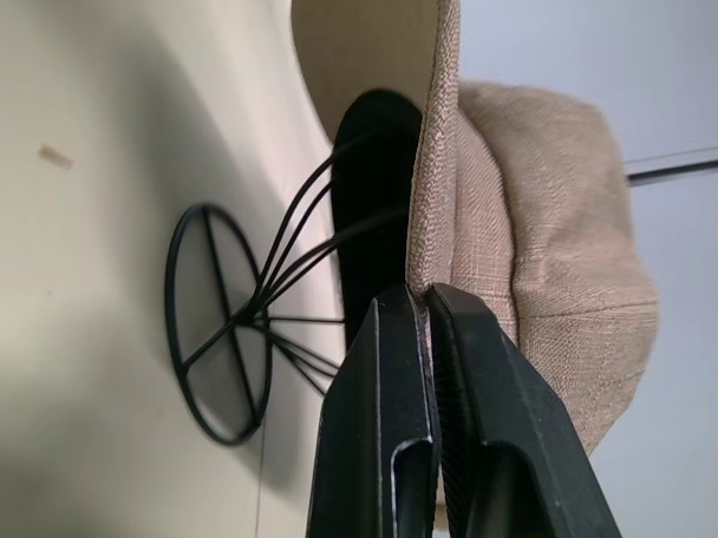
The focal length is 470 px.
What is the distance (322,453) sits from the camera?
61mm

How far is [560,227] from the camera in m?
0.136

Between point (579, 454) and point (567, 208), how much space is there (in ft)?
0.316

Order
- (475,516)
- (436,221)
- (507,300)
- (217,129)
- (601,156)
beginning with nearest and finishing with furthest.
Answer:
(475,516)
(436,221)
(507,300)
(601,156)
(217,129)

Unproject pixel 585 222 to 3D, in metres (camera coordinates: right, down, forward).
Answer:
(0.070, -0.014, 0.144)

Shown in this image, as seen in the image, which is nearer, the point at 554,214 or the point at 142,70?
the point at 554,214

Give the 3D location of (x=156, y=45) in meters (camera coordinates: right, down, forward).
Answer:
(-0.101, -0.111, 0.228)

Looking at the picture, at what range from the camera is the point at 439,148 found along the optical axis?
0.285ft

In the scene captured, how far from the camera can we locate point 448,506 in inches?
2.73

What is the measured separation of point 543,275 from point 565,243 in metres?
0.016

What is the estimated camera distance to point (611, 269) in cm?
13.8

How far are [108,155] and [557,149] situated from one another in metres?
0.160

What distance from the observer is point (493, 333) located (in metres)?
0.074

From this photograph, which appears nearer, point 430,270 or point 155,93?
point 430,270

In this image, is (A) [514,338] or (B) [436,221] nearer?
(B) [436,221]

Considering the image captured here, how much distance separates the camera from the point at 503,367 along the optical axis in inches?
2.68

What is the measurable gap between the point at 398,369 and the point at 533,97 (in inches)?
5.87

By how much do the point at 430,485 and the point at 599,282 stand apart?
0.305ft

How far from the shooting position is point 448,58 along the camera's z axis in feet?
0.283

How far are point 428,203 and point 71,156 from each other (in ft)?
0.413

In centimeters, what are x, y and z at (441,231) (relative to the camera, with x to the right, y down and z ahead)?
(1.6, -0.7, 9.3)

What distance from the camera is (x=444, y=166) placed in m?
0.089

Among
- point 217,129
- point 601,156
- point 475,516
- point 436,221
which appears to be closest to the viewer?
point 475,516
